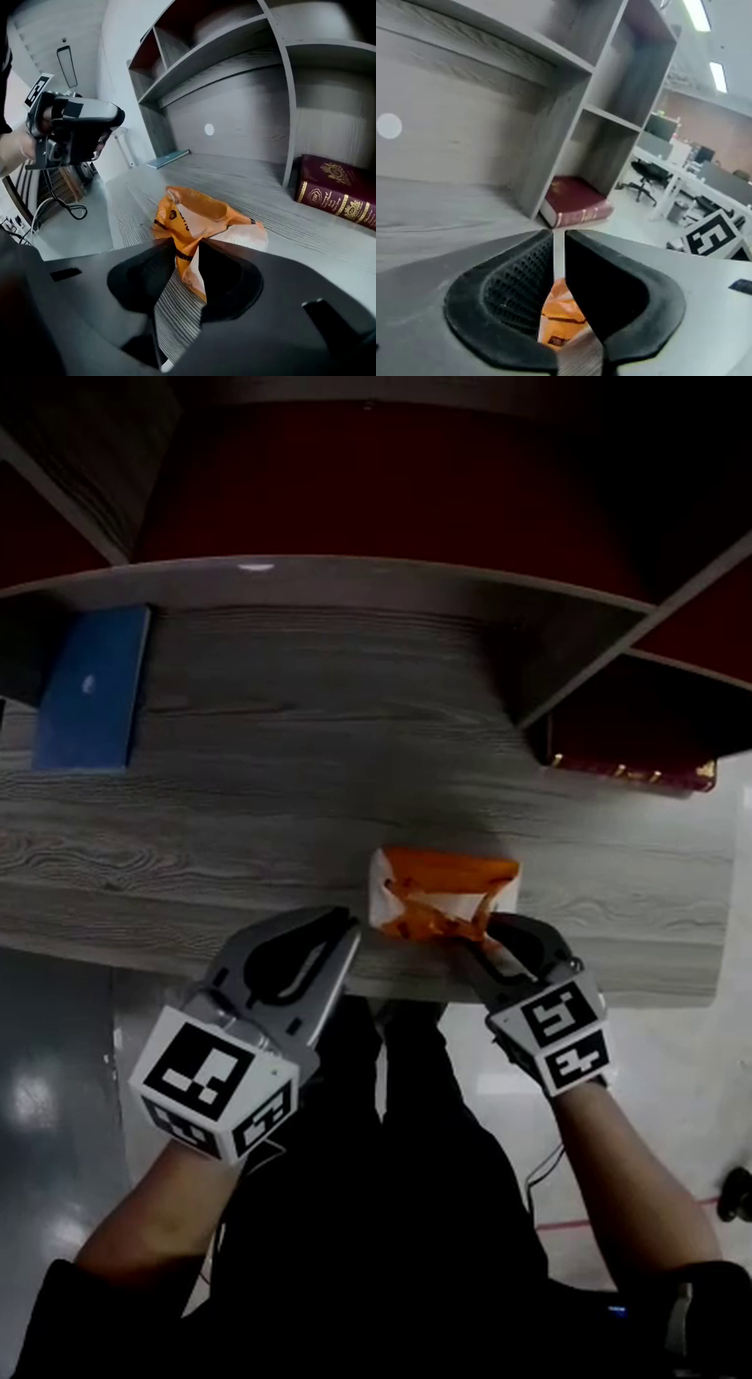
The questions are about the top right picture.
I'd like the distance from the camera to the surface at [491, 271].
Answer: 7.3cm.
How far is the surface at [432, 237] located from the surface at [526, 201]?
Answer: 21.4cm.
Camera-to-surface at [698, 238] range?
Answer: 21.2cm.
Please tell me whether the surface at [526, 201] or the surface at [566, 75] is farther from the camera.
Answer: The surface at [526, 201].
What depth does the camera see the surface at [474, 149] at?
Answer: 38.1cm.
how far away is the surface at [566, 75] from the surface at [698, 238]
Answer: 35.8cm.
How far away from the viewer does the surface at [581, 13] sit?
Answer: 29.2cm.
